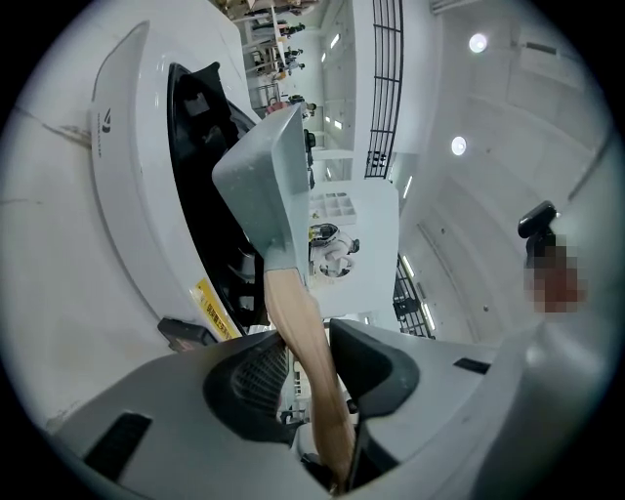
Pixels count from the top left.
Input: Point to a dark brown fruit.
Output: No dark brown fruit in view, so I can't say.
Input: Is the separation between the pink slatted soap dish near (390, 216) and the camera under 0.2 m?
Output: I'd need a view that shows the pink slatted soap dish, and this one doesn't.
Input: What is the Euclidean distance between the spot at (348, 193) and the spot at (410, 298), in meters?
Output: roughly 3.50 m
Input: Estimate the true distance between the spot at (350, 354) and the spot at (346, 247). Answer in meters.
Output: About 1.99 m.
